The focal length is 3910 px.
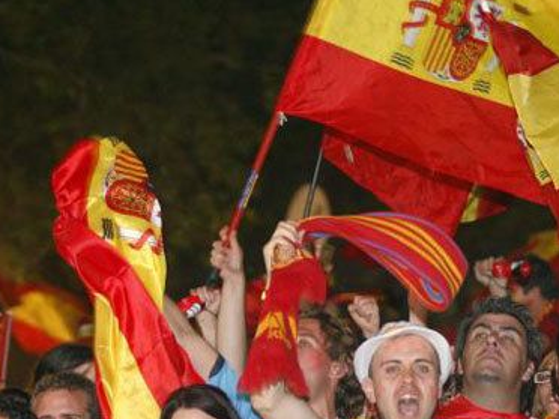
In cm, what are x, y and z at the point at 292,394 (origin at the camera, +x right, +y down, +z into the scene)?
(4, 64, 1351)

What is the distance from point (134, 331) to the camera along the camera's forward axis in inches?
606

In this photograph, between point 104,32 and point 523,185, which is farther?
point 104,32

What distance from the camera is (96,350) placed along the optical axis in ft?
50.5

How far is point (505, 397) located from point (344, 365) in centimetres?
140

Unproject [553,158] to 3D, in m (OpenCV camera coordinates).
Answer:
(1.14, -0.21, 16.16)

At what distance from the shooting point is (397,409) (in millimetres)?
13625

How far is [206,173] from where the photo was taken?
39.0 meters

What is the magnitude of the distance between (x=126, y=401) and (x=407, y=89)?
2.30m

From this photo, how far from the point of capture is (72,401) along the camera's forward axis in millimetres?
16718

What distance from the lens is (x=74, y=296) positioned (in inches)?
1263

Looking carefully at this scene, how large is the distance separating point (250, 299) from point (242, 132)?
50.4 ft

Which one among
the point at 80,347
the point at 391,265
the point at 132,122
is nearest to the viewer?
the point at 391,265

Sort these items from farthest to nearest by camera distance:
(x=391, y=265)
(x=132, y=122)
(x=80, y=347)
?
1. (x=132, y=122)
2. (x=80, y=347)
3. (x=391, y=265)

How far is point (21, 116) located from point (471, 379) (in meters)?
23.2

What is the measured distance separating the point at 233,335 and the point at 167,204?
71.4 feet

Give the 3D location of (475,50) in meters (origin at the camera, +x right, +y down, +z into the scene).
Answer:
(0.84, -0.68, 16.78)

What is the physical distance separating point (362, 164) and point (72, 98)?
19803mm

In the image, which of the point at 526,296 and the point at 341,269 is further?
the point at 341,269

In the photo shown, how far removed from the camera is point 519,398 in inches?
640

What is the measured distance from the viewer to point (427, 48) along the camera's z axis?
1656 centimetres

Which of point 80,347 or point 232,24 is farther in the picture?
point 232,24

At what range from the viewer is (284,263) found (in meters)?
14.3
